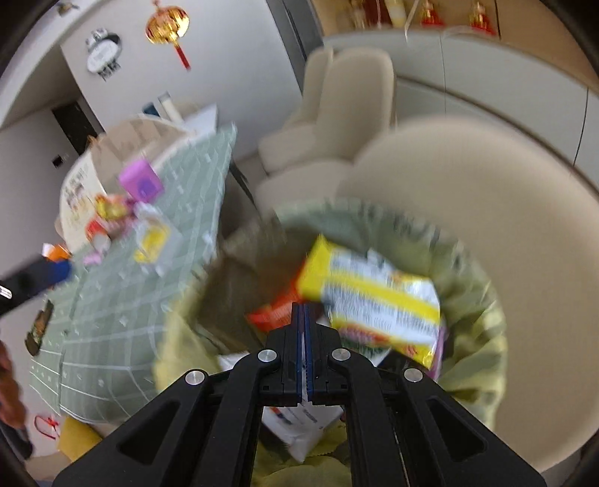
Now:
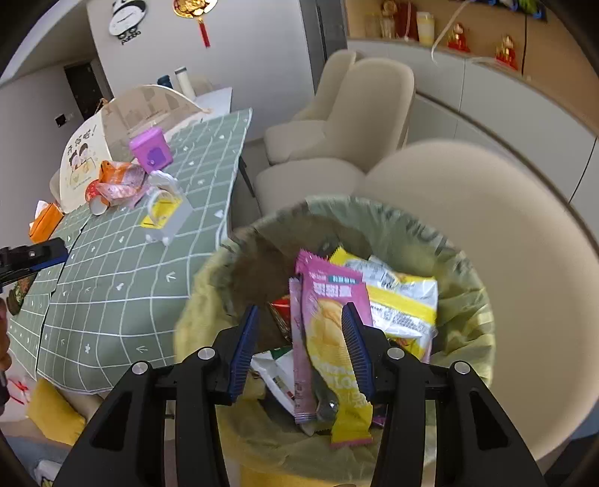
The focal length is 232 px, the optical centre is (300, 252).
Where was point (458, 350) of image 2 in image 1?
[467, 358]
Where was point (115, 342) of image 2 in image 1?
[124, 374]
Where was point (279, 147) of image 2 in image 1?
[273, 156]
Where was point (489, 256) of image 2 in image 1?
[491, 243]
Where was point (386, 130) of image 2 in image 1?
[374, 121]
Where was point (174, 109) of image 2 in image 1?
[163, 135]
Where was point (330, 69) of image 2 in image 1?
[311, 71]
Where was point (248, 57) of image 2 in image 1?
[229, 72]
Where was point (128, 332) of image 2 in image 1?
[136, 363]
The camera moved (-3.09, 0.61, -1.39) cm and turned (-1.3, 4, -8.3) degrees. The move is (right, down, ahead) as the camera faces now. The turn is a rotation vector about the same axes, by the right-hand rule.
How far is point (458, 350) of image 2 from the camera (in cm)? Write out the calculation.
Same point in image 1: (467, 358)
Lens distortion: too large to triangulate
Depth by eye ≈ 13.7 cm
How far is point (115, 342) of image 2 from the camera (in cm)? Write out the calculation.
Same point in image 1: (124, 374)
Lens distortion: too large to triangulate
Depth by eye ≈ 20.0 cm
